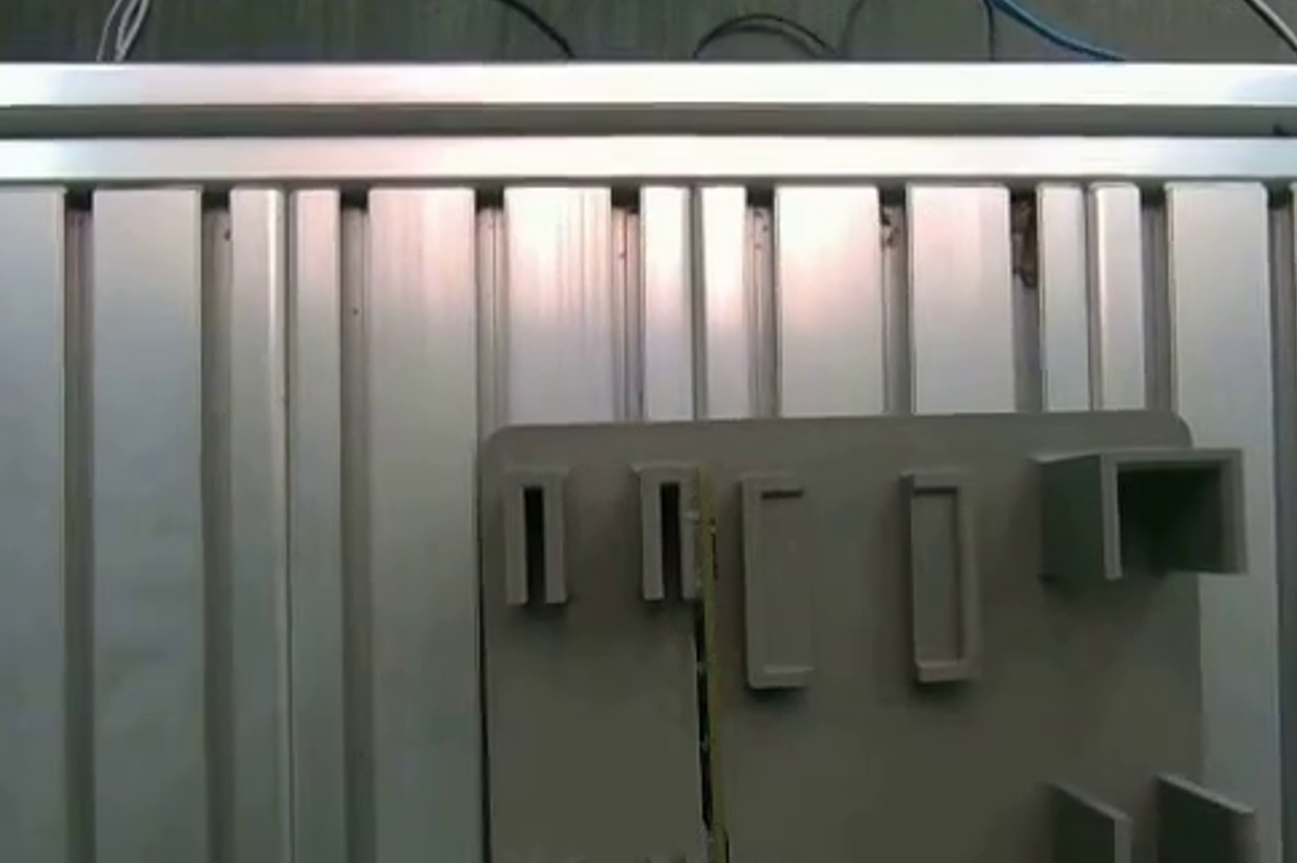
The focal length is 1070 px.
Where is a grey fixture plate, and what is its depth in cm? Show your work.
Location: (869, 824)
Endpoints: (488, 744), (1198, 730)
Apparent span = sqrt((1198 - 488)^2 + (744 - 730)^2) = 710 px
Actual span: about 20.6 cm
Distance from the camera = focal length * actual span / apparent span = 1070 * 20.6 / 710 = 31.0 cm
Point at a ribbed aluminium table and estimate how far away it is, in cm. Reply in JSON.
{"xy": [148, 663], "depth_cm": 30.3}
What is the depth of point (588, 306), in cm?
31.1
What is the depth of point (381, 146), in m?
0.309
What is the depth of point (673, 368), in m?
0.311
